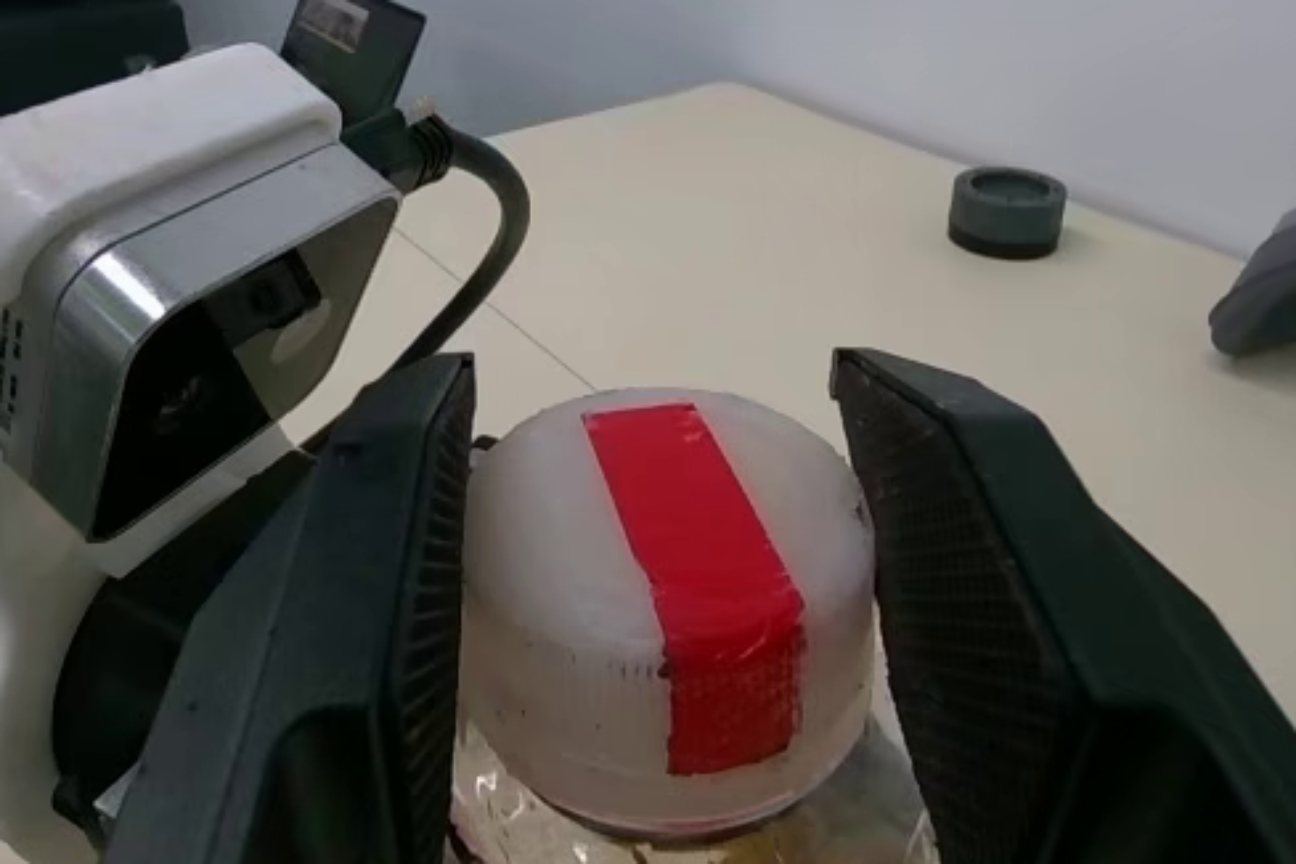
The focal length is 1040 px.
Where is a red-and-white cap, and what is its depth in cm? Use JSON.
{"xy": [669, 632], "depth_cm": 8.1}
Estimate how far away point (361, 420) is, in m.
0.08
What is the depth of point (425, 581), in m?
0.07
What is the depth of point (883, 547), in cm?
9.1
